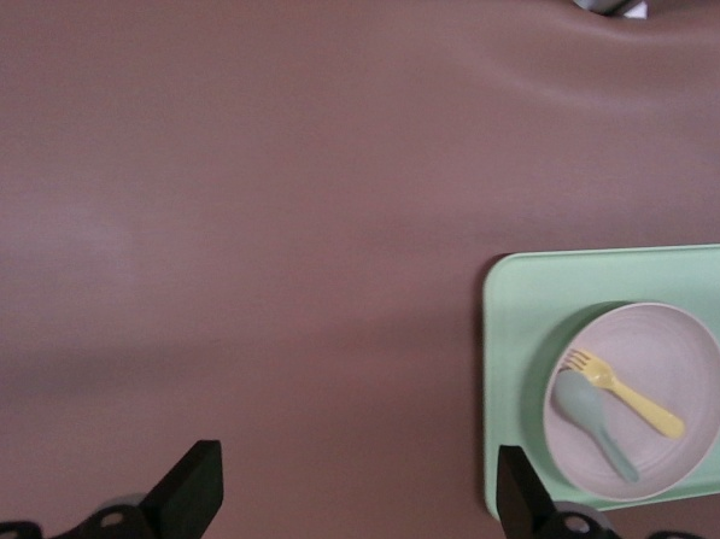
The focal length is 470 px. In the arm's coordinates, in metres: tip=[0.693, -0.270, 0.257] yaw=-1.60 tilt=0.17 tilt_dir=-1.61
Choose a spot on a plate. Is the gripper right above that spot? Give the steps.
Plate: at (688, 362)
Where the gripper would land: (330, 340)
Gap right in the picture ≈ 0.349 m
Gap up in the picture ≈ -0.038 m
Picture right, in the arm's axes = (cos(yaw), sin(yaw)) = (cos(-1.60), sin(-1.60)) = (-0.029, -1.000)
Picture up, in the arm's axes = (-sin(yaw), cos(yaw)) = (1.000, -0.029)
Move = gap right × picture right + gap up × picture up = 0.349 × (-0.029, -1.000) + (-0.038) × (1.000, -0.029) = (-0.048, -0.348) m
Goal = tip + move = (0.693, -0.270) + (-0.048, -0.348) = (0.645, -0.618) m
Distance to move = √((-0.048)² + (-0.348)²) = 0.351 m
Lined up (within 0.02 m)? 0.351 ≥ 0.02, so no
